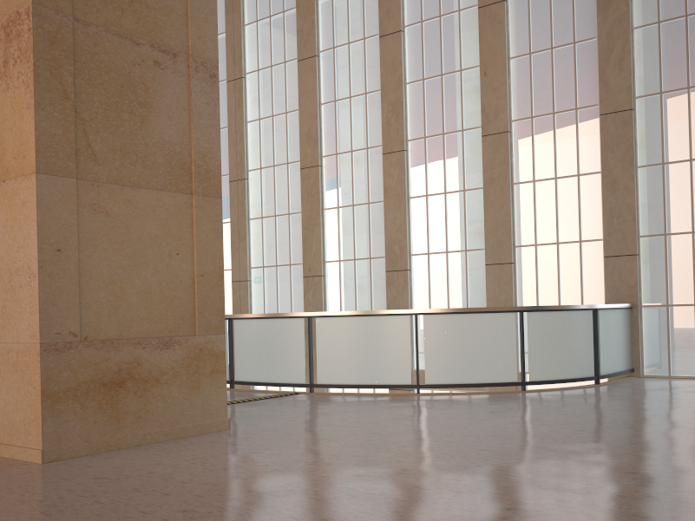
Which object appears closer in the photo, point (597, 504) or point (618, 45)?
point (597, 504)

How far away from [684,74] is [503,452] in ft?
41.4

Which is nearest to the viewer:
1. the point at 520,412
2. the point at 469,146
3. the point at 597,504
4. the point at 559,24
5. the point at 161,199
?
the point at 597,504

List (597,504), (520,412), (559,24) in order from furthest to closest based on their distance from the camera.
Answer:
(559,24) → (520,412) → (597,504)

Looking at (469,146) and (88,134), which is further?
(469,146)

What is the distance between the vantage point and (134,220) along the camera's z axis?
10563 mm

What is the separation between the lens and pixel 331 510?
21.6 ft

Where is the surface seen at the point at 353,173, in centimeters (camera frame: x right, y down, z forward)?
(19, -267, 2391)

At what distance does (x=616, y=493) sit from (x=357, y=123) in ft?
60.1

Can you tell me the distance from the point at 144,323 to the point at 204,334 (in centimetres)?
105

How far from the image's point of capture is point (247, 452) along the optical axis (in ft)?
31.2

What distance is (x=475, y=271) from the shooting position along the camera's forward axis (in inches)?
833

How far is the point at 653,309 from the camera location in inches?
714

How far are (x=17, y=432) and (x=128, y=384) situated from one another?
146cm

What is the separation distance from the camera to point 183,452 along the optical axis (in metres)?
9.71

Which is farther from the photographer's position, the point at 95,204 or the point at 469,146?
the point at 469,146

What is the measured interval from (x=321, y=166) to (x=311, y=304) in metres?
4.40

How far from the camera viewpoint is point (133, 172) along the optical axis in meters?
10.6

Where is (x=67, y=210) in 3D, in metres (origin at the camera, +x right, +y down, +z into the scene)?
(-3.51, -0.63, 9.75)

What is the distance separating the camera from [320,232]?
2445 cm

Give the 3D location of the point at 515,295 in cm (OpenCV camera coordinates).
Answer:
(448, 93, 2034)

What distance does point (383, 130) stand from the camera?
23.1m

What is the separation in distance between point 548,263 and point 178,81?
1174cm
